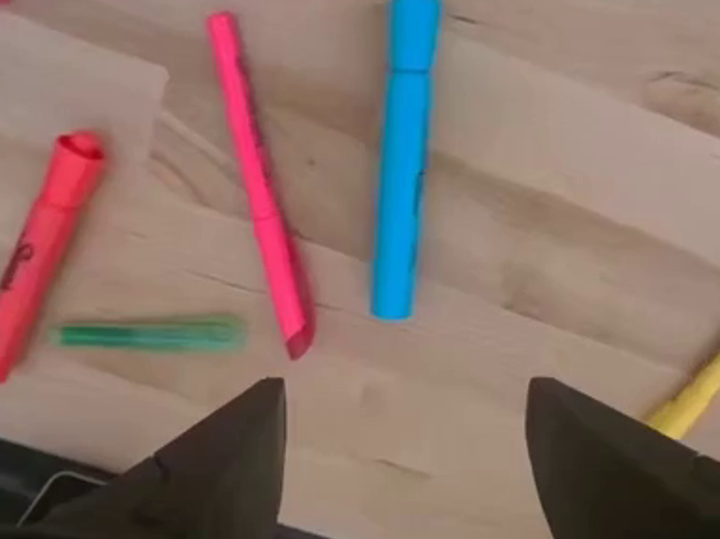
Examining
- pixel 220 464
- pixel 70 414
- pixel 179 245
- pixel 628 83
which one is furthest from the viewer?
pixel 70 414

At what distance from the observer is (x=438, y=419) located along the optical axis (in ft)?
0.913

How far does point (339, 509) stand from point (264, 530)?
0.229 m

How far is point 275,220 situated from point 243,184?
0.020 meters

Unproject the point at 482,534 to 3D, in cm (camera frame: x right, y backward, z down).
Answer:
(6.2, -30.0, 13.4)

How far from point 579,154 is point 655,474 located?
187 millimetres

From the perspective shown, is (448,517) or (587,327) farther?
(448,517)

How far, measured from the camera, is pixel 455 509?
0.971 ft

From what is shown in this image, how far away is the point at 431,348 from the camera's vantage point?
26.6 cm

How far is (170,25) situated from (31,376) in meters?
0.171

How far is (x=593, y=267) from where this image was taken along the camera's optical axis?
9.86 inches

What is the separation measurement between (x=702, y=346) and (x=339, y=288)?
15.8 centimetres

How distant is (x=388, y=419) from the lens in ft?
0.917

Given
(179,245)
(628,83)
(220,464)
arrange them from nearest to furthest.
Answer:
(220,464)
(628,83)
(179,245)

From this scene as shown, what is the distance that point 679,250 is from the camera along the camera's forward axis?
24.7cm

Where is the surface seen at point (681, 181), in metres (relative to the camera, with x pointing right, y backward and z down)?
(0.124, -0.238, -0.034)

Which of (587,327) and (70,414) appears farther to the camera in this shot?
(70,414)

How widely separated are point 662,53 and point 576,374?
133mm

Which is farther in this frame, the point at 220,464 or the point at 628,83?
the point at 628,83

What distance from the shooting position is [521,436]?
280 mm

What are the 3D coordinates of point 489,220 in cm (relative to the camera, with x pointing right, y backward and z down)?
(5.2, -24.6, -1.9)

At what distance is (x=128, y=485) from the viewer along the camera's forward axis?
65mm

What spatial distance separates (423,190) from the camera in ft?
0.796
